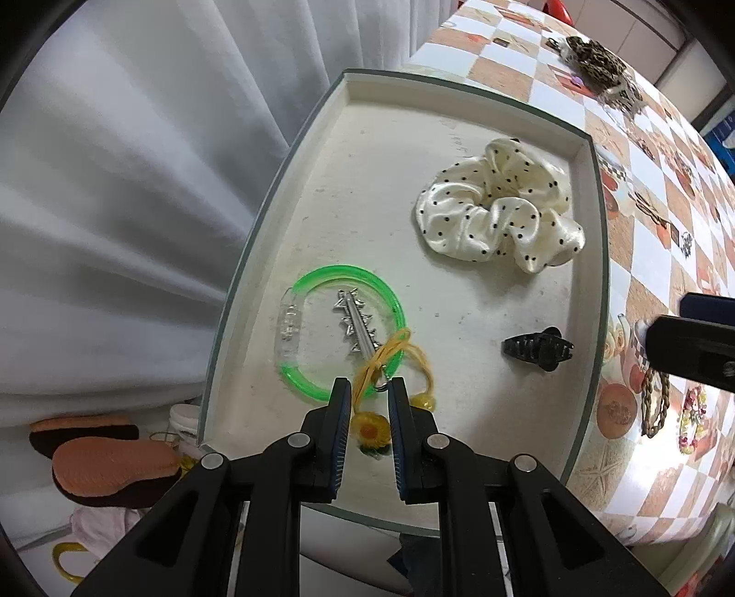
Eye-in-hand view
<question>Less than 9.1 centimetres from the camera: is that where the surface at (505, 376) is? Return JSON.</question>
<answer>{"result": false}</answer>
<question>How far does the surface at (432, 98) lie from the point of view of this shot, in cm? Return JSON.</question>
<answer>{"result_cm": 17.7}</answer>
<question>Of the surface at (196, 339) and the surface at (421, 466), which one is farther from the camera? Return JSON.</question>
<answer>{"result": "surface at (196, 339)"}</answer>
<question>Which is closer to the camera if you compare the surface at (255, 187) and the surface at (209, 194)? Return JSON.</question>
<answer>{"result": "surface at (209, 194)"}</answer>
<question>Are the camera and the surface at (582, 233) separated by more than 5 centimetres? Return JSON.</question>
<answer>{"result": true}</answer>
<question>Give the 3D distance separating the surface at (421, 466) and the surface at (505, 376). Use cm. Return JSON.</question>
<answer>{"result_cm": 10.5}</answer>
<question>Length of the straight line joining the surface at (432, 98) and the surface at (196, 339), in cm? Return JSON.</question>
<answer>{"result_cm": 62.7}</answer>
